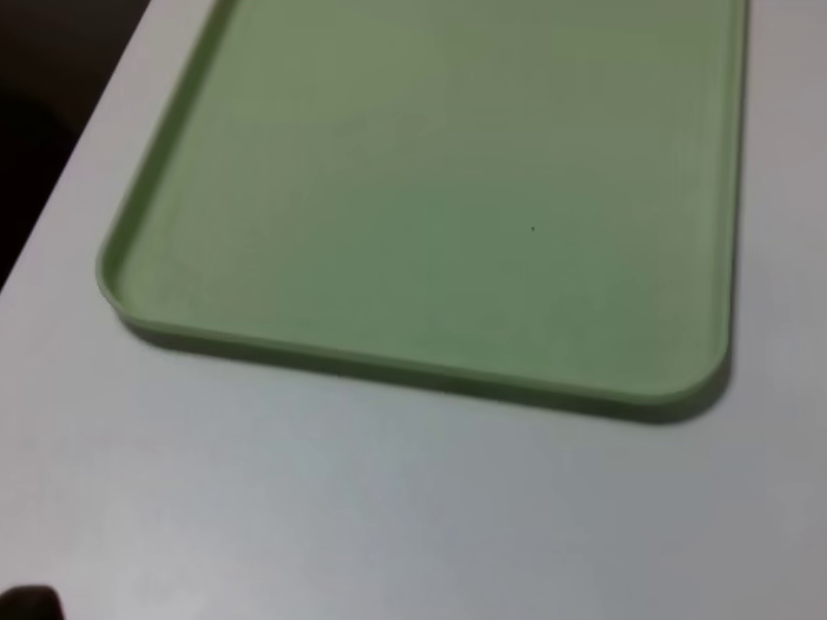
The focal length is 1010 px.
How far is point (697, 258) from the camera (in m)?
0.40
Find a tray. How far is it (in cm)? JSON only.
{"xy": [453, 191], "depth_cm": 41.4}
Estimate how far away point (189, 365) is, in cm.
38.1
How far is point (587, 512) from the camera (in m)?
0.35
